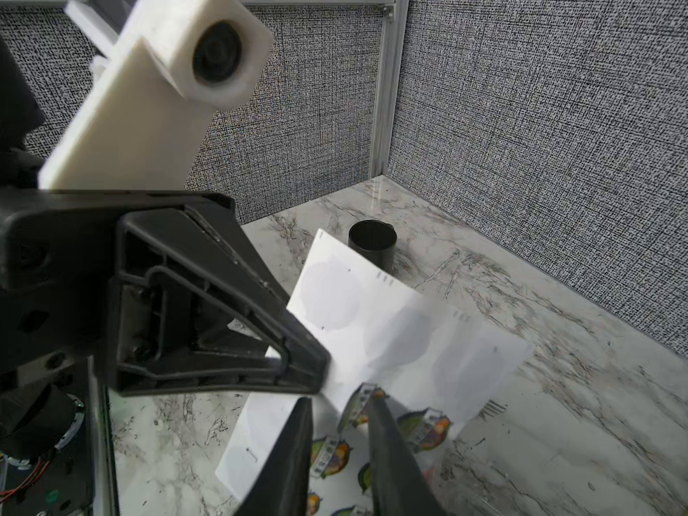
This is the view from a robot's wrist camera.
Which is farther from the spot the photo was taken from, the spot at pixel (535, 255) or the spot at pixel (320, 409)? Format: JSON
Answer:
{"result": "spot at pixel (535, 255)"}
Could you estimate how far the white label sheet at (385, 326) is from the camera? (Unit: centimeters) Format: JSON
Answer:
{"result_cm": 8.9}
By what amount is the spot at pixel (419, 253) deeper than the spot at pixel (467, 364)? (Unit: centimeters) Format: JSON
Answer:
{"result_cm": 52.8}
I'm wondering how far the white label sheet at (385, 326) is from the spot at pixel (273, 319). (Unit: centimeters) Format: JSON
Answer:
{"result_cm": 3.6}
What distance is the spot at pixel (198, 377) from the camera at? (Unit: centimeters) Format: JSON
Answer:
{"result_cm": 10.4}
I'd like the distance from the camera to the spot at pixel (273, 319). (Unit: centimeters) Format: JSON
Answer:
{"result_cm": 9.3}
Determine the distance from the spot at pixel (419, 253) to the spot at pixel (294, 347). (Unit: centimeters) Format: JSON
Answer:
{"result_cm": 55.4}
